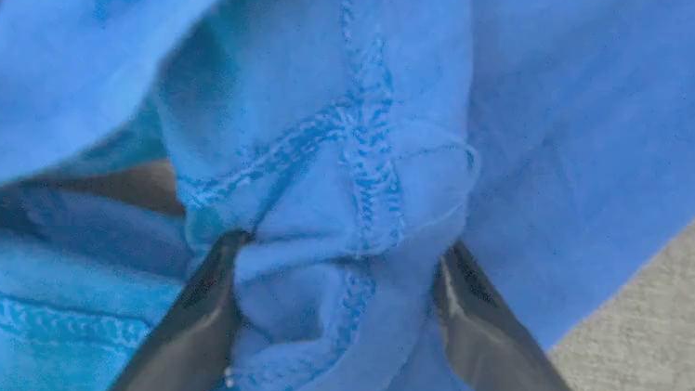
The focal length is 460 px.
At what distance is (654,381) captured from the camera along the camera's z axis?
0.11m

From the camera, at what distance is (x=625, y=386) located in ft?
0.37

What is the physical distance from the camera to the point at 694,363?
111 mm

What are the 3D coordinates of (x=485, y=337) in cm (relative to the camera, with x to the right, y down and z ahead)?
(2.2, 2.3, 7.5)

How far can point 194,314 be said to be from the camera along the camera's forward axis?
0.08 meters

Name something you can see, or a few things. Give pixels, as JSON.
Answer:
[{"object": "garment", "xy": [602, 39]}]

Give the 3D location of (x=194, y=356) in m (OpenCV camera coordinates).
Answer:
(-0.024, 0.026, 0.075)

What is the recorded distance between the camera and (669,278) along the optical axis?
113mm

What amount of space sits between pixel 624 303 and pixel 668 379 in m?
0.02

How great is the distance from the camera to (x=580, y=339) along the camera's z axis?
11.4cm

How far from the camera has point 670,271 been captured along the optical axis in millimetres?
113

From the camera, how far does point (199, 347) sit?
76 millimetres
